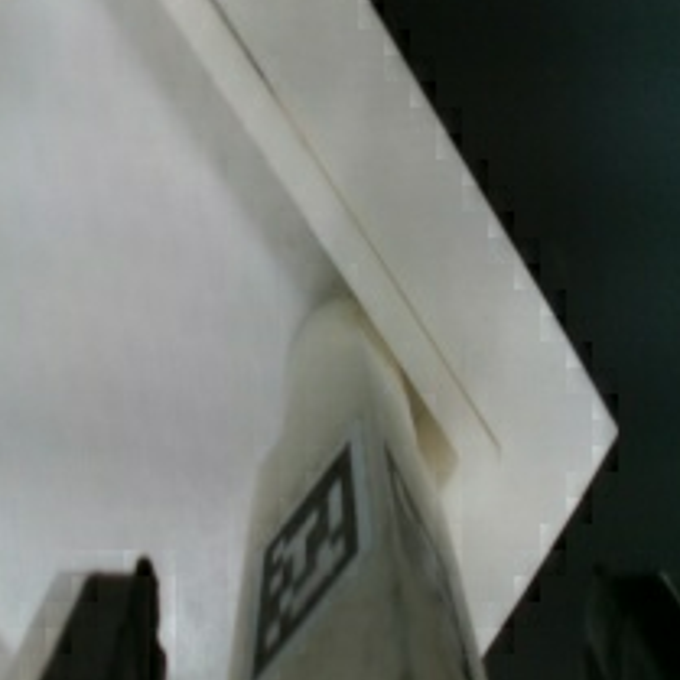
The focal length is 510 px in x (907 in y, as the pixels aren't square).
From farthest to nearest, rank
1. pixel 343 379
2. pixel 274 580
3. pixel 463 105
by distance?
pixel 463 105
pixel 343 379
pixel 274 580

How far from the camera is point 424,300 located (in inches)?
4.59

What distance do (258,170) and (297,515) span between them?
0.06m

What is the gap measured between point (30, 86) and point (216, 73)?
0.194ft

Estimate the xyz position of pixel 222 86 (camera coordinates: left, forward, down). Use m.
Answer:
(0.024, 0.107, -0.030)

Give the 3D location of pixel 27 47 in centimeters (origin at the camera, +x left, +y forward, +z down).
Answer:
(7.9, 12.9, -4.2)

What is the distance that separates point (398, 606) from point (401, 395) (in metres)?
0.06

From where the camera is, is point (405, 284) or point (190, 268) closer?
point (405, 284)

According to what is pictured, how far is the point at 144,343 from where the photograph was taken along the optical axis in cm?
14.5

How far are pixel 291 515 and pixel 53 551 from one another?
3.92 inches

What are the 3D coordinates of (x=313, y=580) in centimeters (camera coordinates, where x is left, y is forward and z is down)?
(0.4, 7.9, 2.1)

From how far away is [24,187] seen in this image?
136 millimetres

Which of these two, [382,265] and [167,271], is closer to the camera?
[382,265]

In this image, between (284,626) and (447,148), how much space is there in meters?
0.07

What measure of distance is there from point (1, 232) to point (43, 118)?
2.2cm

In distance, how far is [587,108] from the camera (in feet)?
0.45

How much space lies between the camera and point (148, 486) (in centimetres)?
15.3

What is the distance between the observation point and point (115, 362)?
145mm

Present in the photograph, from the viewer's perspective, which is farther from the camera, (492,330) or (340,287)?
(340,287)

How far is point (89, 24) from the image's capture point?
129 mm

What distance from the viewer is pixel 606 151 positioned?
0.14 m

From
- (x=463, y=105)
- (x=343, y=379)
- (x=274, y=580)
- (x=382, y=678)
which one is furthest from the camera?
(x=463, y=105)

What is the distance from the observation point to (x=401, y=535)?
0.08 m
